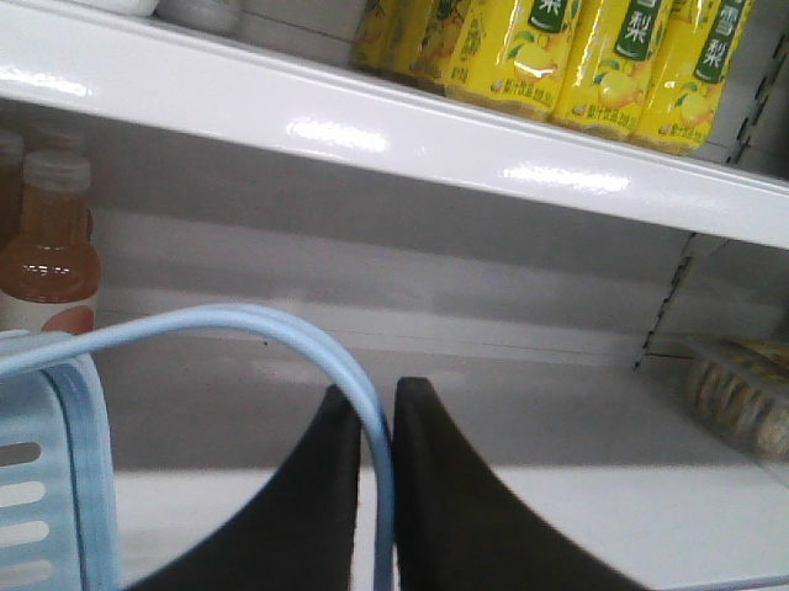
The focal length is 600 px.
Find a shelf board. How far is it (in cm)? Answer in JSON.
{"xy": [75, 58], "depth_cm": 20.0}
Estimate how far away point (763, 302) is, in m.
0.87
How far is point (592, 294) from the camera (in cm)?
78.2
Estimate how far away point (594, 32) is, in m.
0.37
